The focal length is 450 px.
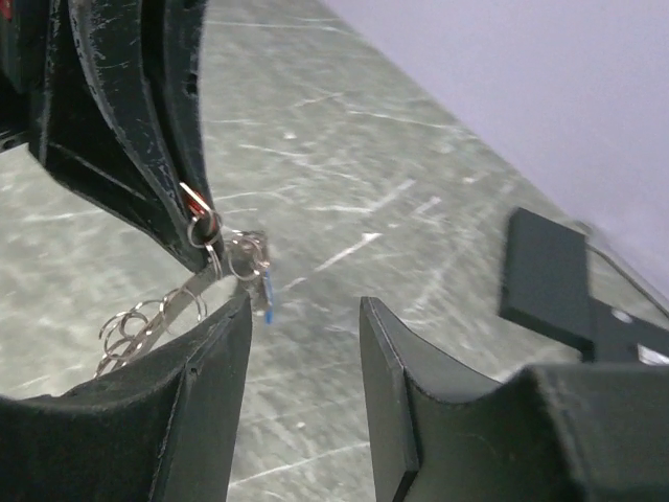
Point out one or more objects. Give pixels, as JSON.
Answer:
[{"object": "blue key", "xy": [269, 314]}]

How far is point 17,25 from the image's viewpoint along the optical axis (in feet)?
0.417

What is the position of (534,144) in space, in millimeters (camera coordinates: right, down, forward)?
(283, -150, 645)

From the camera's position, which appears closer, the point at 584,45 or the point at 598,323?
the point at 598,323

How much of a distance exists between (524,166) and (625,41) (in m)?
0.198

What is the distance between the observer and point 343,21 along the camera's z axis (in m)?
0.797

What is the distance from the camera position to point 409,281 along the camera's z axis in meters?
0.505

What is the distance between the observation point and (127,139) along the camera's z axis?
0.522 feet

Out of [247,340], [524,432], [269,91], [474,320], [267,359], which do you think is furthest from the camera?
[269,91]

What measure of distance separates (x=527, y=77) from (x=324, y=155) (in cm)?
29.7

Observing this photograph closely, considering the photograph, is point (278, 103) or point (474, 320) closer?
point (474, 320)

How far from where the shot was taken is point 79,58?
5.71 inches

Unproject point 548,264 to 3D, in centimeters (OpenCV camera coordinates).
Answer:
(25.2, 1.5, 53.9)

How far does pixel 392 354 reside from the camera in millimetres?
91

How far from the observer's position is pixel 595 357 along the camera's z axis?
48.1 centimetres

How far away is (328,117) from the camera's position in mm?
632

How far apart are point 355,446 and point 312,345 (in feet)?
0.318

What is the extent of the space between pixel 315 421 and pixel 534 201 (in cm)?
44.4
